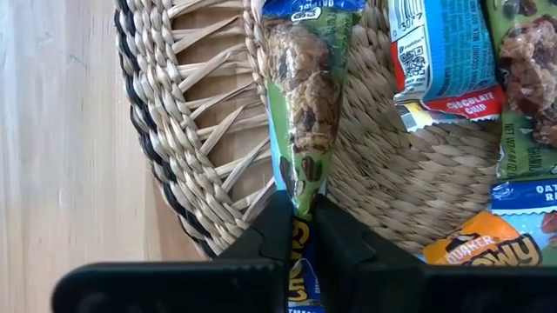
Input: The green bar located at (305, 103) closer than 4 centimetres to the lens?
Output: No.
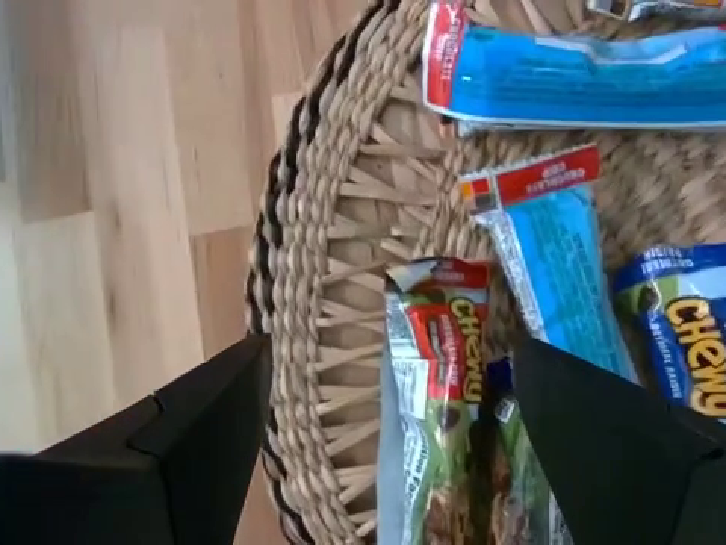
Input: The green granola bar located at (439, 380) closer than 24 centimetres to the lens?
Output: Yes.
